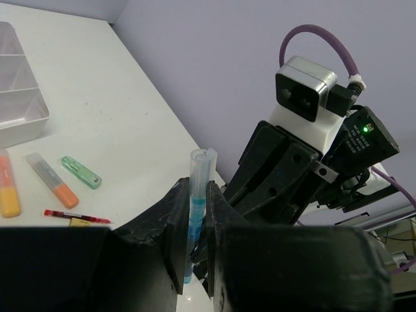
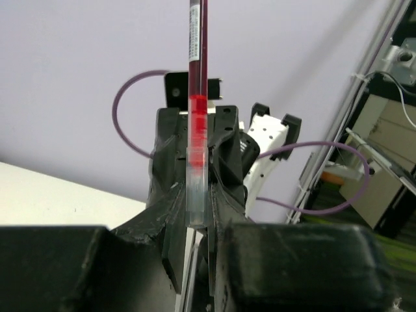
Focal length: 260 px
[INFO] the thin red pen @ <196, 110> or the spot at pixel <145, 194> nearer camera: The thin red pen @ <196, 110>.
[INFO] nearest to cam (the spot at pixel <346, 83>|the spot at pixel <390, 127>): The spot at pixel <346, 83>.
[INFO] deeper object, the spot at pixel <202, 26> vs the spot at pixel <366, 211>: The spot at pixel <366, 211>.
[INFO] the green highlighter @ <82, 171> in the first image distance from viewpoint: 0.497 metres.
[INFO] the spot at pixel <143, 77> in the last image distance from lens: 0.715 metres.
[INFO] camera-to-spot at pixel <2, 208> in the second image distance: 0.625 metres.
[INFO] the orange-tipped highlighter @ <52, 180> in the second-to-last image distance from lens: 0.445 metres.
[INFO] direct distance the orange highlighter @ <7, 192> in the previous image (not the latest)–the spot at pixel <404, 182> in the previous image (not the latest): 0.868 metres.
